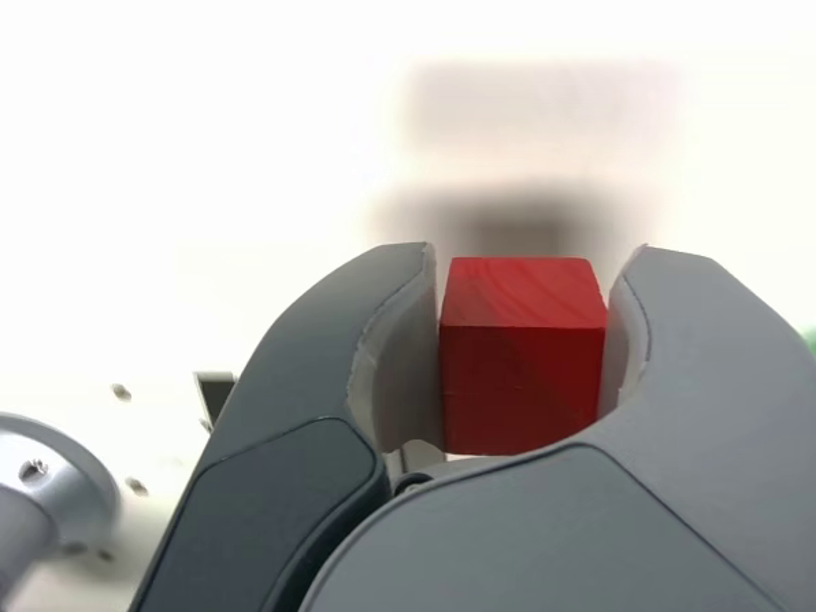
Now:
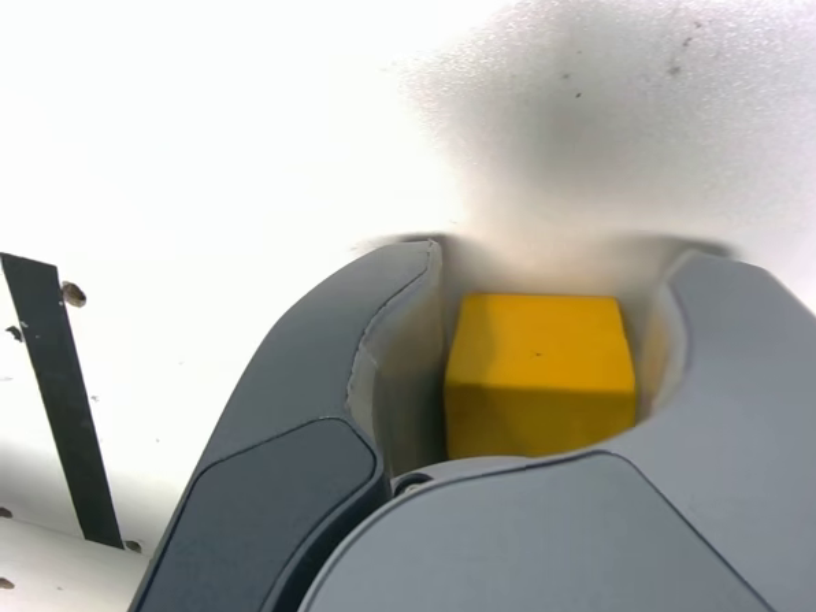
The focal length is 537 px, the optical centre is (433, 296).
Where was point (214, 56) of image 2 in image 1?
[336, 236]
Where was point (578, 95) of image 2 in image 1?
[545, 216]
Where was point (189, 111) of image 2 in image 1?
[323, 268]
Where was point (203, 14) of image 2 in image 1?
[328, 216]
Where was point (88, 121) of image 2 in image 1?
[258, 286]
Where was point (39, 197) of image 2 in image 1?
[225, 337]
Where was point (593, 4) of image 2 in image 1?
[543, 174]
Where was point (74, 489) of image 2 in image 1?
hidden
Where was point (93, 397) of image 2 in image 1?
hidden
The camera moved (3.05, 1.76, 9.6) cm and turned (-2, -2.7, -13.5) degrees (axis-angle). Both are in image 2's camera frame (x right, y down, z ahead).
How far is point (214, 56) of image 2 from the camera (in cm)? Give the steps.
In image 1: (336, 236)
Lens distortion: small
With the camera's turn undone = (336, 236) rotated by (2, 2.7, 13.5) degrees = (380, 200)
Parallax in x = 380 - 214 = 166 px
Pixels from centre = 380 - 433 = -53 px
Depth = (focal length × move right - pixels from centre × move ahead) / parallax = (537 × 3.05 - (-53) × 9.6) / 166 = (1637.85 - (-508.8)) / 166 = 2146.65 / 166 = 12.9 cm
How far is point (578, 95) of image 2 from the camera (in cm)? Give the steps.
In image 1: (545, 216)
Lens distortion: small
With the camera's turn undone = (545, 216) rotated by (2, 2.7, 13.5) degrees = (590, 228)
Parallax in y = 228 - 95 = 133 px
Pixels from centre = 228 - 296 = -68 px
Depth = (focal length × move down - pixels from centre × move ahead) / parallax = (537 × 1.76 - (-68) × 9.6) / 133 = (945.12 - (-652.8)) / 133 = 1597.92 / 133 = 12.0 cm
